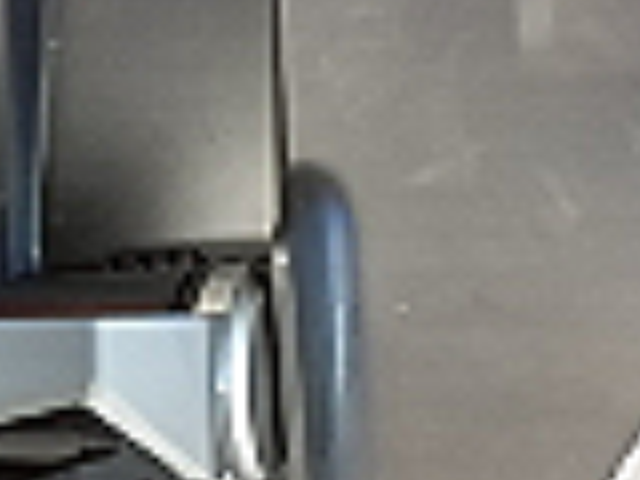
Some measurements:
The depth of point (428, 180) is 397 mm.
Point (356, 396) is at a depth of 384 mm.
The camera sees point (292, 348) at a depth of 368 mm.
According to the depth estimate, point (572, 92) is 388 mm from the camera.
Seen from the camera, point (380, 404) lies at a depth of 383 mm.
